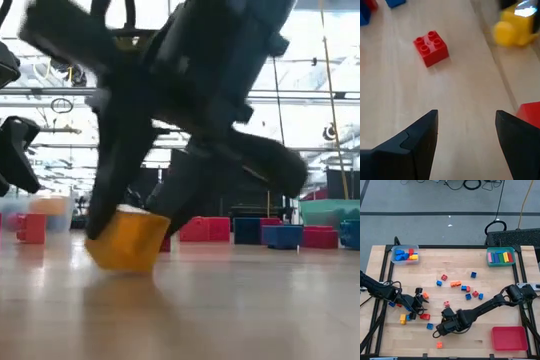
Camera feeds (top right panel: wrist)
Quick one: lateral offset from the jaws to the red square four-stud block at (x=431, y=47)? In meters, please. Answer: Left by 0.034 m
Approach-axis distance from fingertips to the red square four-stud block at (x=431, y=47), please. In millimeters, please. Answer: Roughly 95 mm
